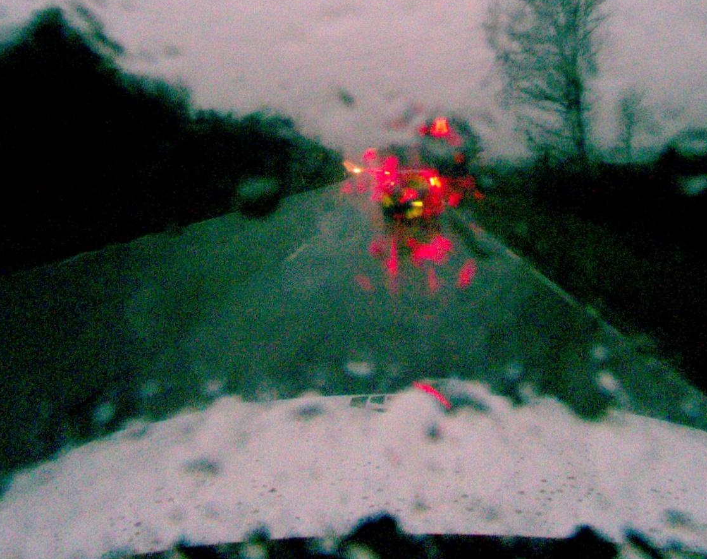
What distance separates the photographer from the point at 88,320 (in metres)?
6.87

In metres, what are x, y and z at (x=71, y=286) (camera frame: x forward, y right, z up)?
(8.74, -3.79, -0.05)

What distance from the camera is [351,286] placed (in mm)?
8029

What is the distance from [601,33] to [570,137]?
8.15m

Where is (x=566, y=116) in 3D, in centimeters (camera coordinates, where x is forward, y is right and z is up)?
(3238, 1189, 879)

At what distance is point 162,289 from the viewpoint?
8242 millimetres

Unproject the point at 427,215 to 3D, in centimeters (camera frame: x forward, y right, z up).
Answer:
(1659, 203, 172)

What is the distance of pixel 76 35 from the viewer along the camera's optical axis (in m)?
22.8

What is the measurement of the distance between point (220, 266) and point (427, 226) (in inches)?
316

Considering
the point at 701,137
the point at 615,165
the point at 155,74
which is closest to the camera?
the point at 701,137

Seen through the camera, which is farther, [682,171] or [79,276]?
[682,171]

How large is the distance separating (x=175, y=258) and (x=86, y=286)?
266cm

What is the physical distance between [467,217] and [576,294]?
10.5 meters

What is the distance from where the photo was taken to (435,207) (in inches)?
649

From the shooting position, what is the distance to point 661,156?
1538cm

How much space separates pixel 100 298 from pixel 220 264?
2441 mm

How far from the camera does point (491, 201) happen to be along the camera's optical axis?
22831mm

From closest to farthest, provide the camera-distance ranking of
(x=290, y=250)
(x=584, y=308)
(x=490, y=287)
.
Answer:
1. (x=584, y=308)
2. (x=490, y=287)
3. (x=290, y=250)

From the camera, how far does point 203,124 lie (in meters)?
37.8

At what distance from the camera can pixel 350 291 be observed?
757 centimetres

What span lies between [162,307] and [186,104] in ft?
87.5

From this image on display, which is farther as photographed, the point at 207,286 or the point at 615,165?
the point at 615,165

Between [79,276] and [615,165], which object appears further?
[615,165]
